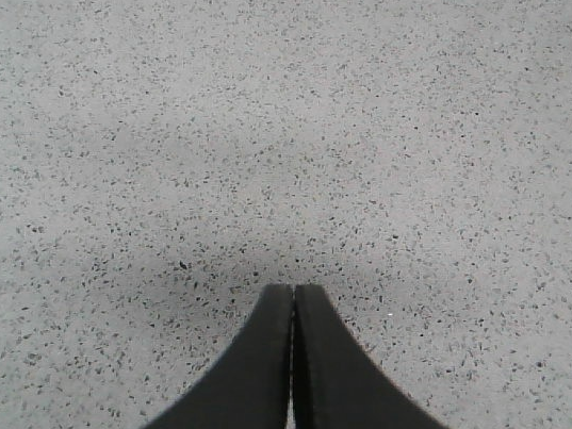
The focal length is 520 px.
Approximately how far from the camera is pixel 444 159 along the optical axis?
316mm

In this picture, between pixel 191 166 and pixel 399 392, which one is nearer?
pixel 399 392

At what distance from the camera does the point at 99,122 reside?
32.5 cm

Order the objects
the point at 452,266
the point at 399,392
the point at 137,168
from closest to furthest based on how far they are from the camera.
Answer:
the point at 399,392
the point at 452,266
the point at 137,168

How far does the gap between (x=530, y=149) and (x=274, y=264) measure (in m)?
0.173

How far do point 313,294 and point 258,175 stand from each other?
20.7 centimetres

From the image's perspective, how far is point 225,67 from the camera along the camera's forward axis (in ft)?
1.122

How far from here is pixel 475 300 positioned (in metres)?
0.281

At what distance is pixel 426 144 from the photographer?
32.0 cm

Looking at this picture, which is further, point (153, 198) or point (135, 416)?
point (153, 198)

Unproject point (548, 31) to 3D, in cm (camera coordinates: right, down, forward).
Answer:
(18.1, -12.6, 35.8)

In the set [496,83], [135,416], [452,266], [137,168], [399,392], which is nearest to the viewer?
[399,392]

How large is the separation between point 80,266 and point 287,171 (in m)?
0.126

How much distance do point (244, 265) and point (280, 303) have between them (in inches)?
7.38

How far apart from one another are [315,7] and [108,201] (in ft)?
0.638

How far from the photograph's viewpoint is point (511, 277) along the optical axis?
287 mm

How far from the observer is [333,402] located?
2.80 inches

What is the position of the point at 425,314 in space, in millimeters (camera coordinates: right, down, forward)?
(73, 53, 278)

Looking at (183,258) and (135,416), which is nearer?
(135,416)

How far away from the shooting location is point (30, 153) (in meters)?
0.316

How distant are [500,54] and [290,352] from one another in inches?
12.51

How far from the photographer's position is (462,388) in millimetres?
264

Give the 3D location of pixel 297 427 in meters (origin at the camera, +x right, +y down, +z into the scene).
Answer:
(0.002, 0.041, 0.104)
